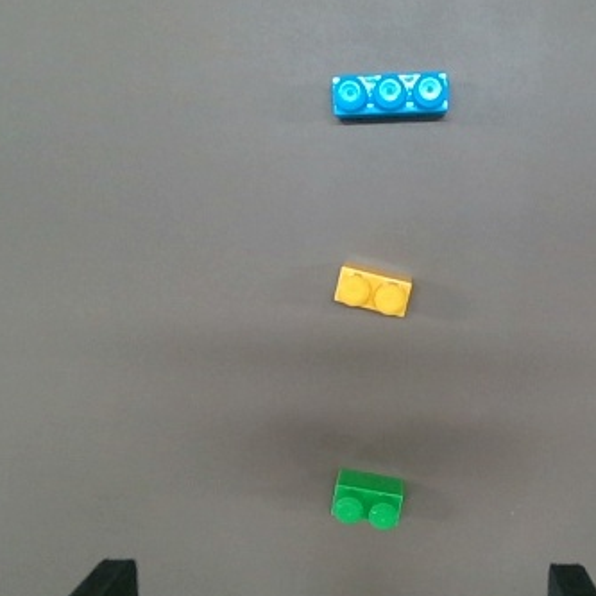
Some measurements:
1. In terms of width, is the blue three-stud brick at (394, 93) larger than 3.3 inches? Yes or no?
No.
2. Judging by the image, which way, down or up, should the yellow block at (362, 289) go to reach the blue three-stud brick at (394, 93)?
up
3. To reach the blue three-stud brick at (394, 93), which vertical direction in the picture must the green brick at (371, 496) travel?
up
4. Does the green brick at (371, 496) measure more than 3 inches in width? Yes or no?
No.
